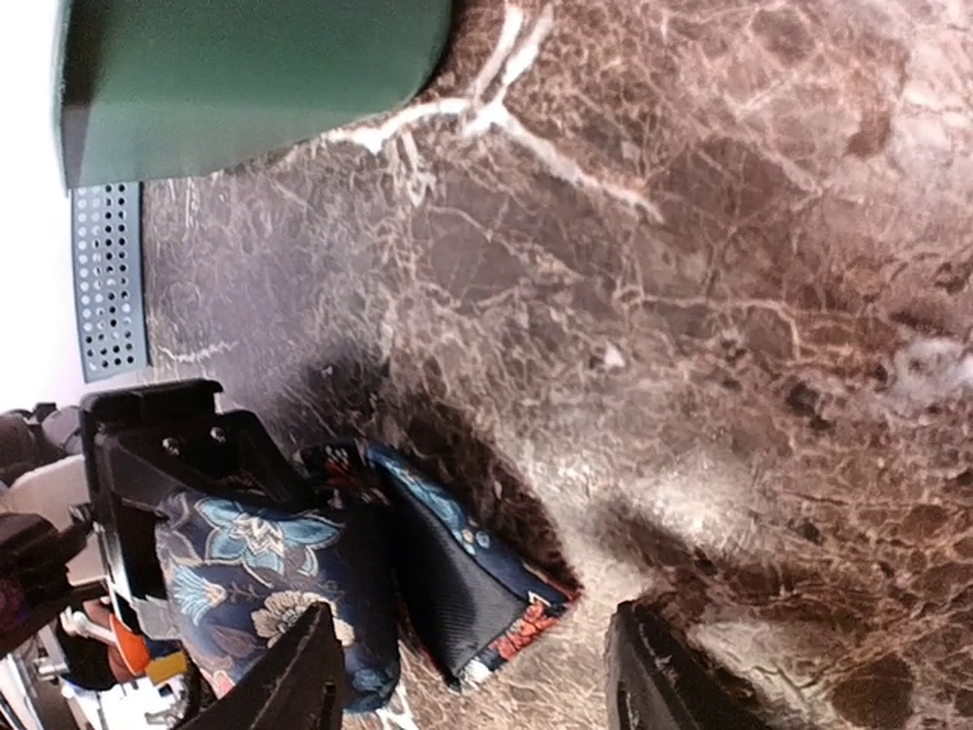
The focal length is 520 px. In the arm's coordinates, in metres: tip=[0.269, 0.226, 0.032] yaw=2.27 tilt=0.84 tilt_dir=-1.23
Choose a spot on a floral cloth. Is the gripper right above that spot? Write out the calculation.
Floral cloth: pixel (245, 569)
Spot straight below the gripper: (537, 591)
Gap right in the image ~ -0.055 m
Gap up in the image ~ -0.002 m
Image right, in the arm's axes = (cos(yaw), sin(yaw)) = (cos(2.27), sin(2.27)) = (-0.644, 0.765)
Image up, in the arm's axes = (-sin(yaw), cos(yaw)) = (-0.765, -0.644)
Move = gap right * image right + gap up * image up = -0.055 * (-0.644, 0.765) + (-0.002) * (-0.765, -0.644) = (0.037, -0.041) m
Goal = tip + move = (0.269, 0.226) + (0.037, -0.041) = (0.306, 0.185) m
Distance to move = sqrt(0.037**2 + (-0.041)**2) = 0.055 m
Lined up (within 0.02 m)? 0.055 >= 0.02, so no
